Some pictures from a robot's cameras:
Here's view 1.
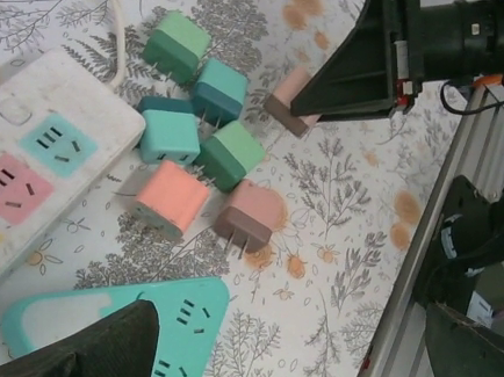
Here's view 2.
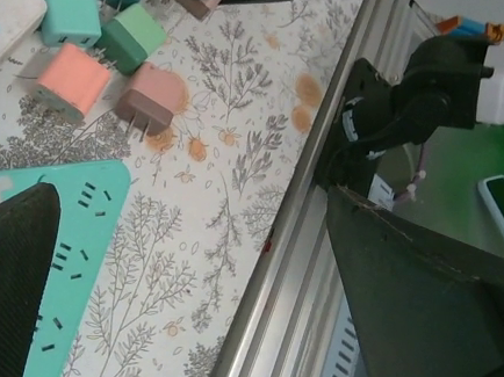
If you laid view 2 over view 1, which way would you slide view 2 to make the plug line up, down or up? Down
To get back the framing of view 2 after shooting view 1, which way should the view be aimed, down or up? Down
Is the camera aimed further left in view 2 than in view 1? No
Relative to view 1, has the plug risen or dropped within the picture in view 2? Risen
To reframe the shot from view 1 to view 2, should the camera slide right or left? Right
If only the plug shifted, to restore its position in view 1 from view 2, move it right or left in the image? Right
